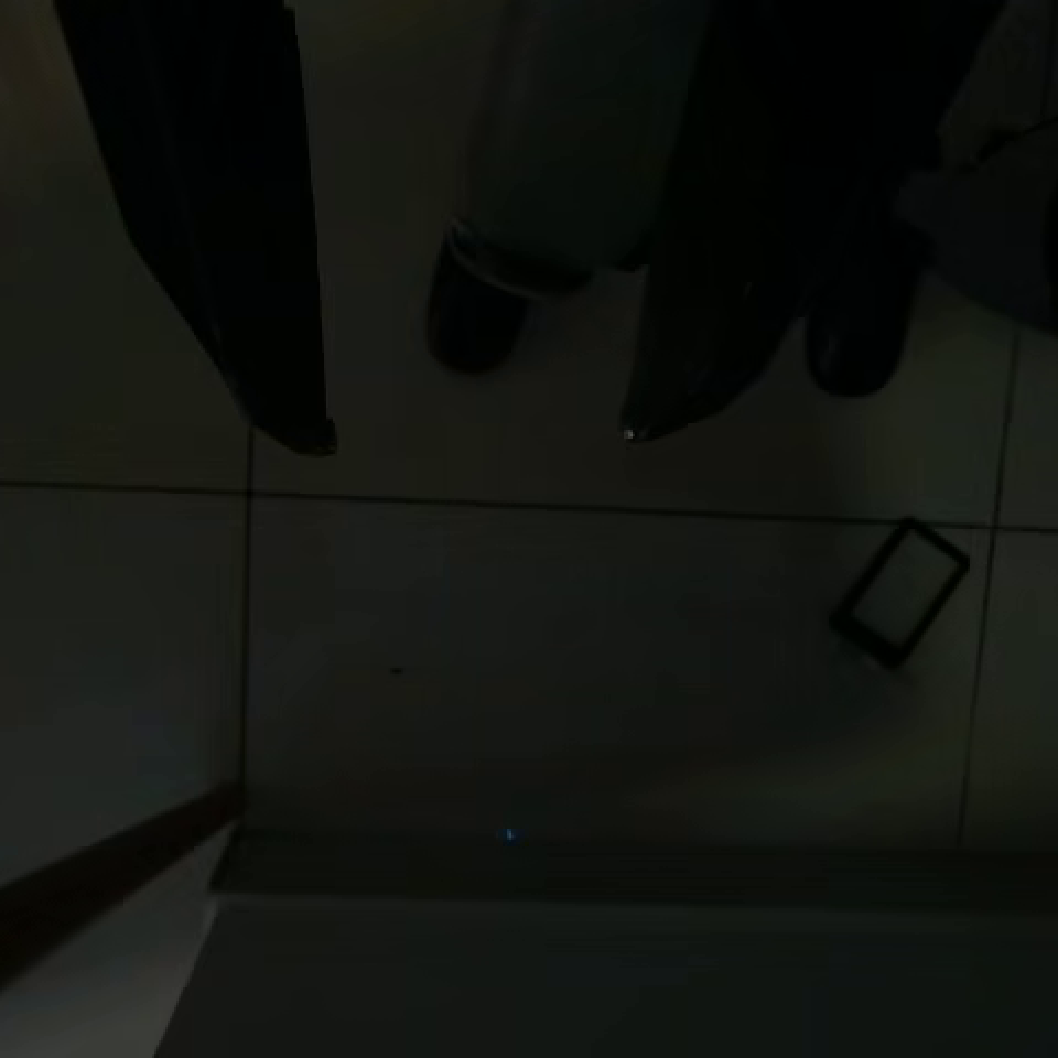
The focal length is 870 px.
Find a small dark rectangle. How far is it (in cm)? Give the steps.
Position in the image: (882, 644)
Edges: (862, 647), (941, 535)
Span in pixels = sqrt((941 - 862)**2 + (647 - 535)**2) = 137 px
Real span ~ 10.7 cm
Distance from the camera = focal length * real span / span in pixels = 870 * 10.7 / 137 = 67.9 cm
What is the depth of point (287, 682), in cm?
70.4
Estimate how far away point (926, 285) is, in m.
0.670
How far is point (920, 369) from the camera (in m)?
0.675
